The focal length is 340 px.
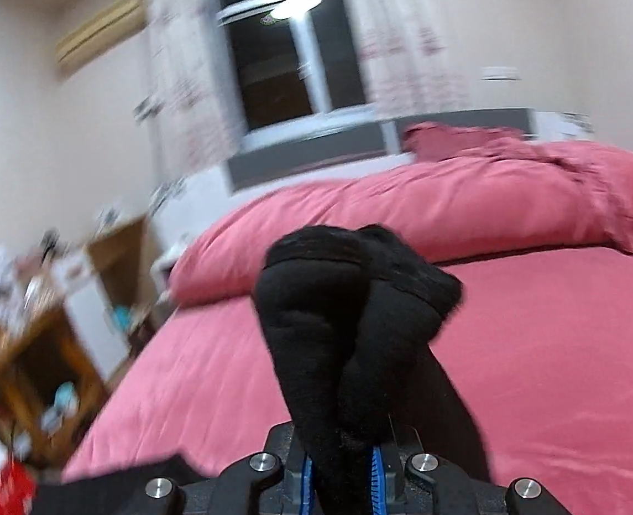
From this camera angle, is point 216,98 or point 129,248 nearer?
point 216,98

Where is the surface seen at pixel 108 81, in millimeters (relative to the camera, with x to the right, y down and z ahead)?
(-1459, -1292, 1831)

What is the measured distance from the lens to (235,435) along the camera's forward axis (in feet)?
1.297

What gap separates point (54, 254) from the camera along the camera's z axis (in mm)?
1585

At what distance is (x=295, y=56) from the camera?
6.308 ft

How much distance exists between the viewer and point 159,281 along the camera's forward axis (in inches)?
74.96

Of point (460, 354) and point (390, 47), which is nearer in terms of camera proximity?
point (460, 354)

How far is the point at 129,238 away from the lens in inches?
83.61

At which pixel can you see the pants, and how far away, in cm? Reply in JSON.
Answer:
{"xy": [343, 296], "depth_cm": 8.6}

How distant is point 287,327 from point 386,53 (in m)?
2.050

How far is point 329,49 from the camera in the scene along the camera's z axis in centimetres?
187.9

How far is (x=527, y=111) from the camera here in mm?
1707

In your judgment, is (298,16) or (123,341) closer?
(123,341)

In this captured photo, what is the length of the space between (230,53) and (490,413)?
2350mm

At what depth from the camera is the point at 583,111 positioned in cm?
173.1

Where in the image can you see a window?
(288, 52)

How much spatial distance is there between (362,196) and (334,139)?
1.169 m

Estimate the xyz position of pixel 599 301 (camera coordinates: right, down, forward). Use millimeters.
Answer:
(491, 58, 440)

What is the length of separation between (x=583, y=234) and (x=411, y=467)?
2.723 feet
